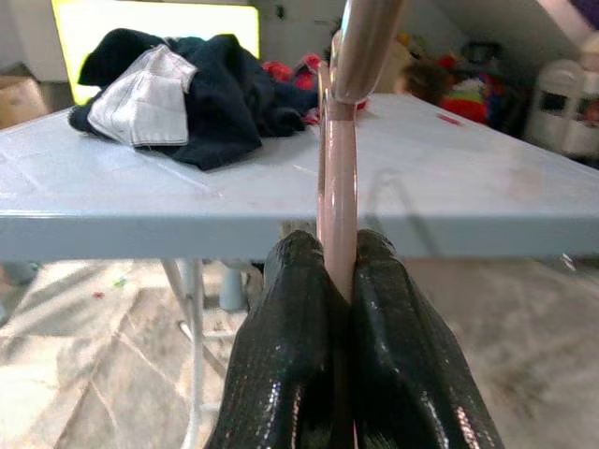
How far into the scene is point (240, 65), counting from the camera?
47.0 cm.
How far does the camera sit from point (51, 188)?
31.8 cm.
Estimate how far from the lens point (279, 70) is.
67.3 cm.
